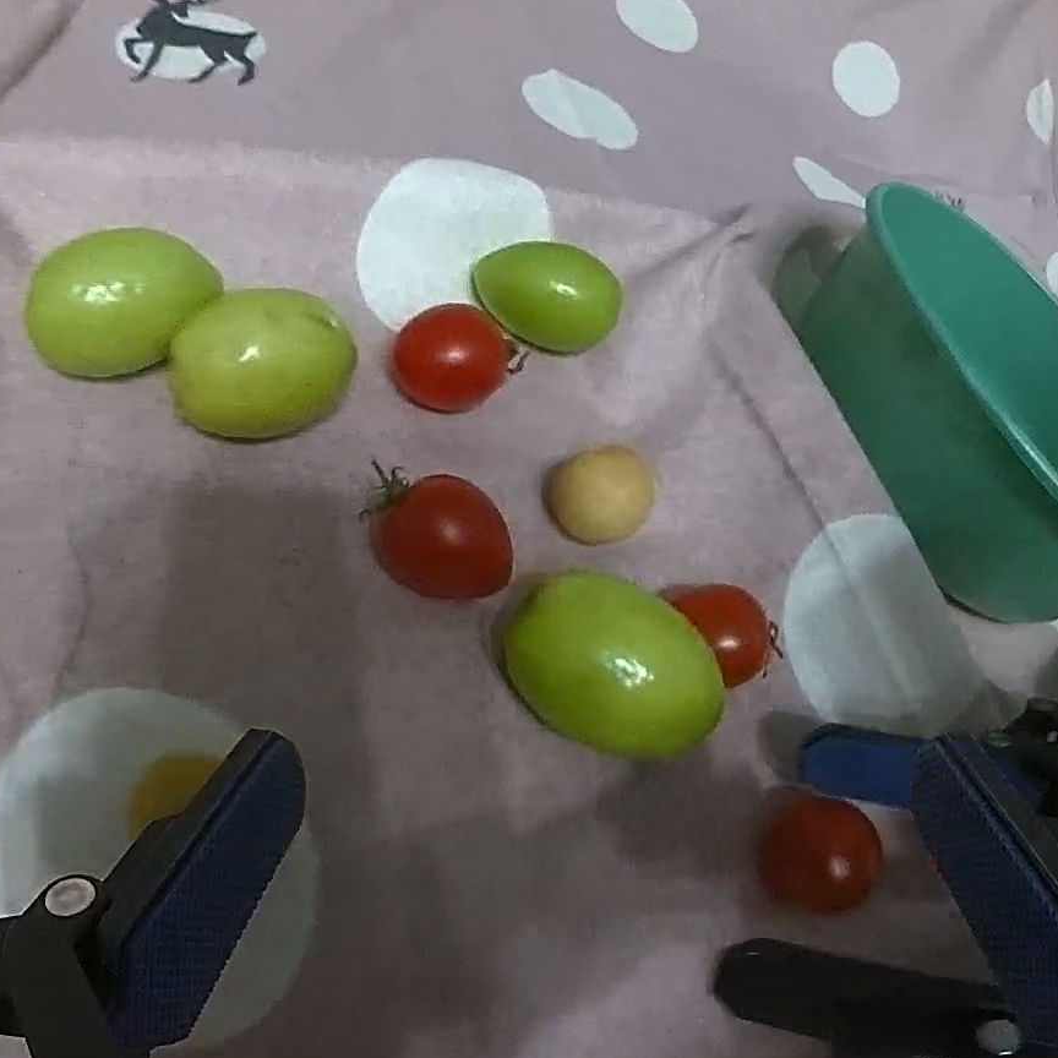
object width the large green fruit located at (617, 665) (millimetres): 36
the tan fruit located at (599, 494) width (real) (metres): 0.03
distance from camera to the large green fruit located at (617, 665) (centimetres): 15
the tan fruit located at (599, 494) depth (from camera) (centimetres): 19
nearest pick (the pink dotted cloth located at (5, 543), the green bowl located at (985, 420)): pink dotted cloth
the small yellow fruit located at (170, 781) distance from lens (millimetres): 106
